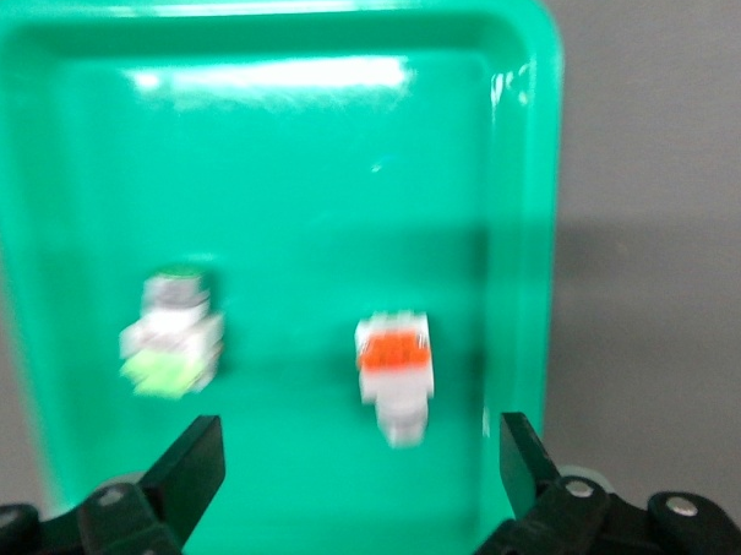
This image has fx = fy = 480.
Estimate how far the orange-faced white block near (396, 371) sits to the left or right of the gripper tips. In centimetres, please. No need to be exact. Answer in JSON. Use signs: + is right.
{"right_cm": 1}

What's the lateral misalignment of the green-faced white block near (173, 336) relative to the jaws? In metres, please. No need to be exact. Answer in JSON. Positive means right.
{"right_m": -0.10}

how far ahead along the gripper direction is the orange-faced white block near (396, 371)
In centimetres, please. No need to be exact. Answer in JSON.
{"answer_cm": 8}

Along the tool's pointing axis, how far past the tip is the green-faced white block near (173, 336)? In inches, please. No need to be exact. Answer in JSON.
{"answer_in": 3}

